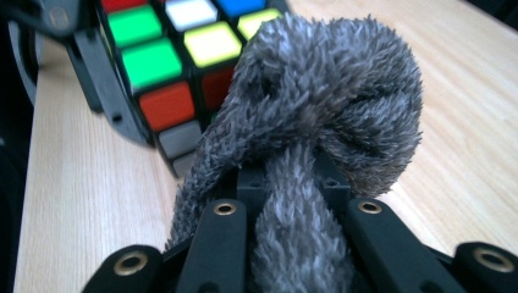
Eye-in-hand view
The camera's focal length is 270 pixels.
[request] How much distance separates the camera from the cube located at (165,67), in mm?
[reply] About 77 mm.
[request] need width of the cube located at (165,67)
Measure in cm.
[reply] 1.5 cm wide.
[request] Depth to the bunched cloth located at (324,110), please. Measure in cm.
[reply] Maybe 7.2 cm.
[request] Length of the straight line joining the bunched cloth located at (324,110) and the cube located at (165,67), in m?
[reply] Close to 0.047 m.
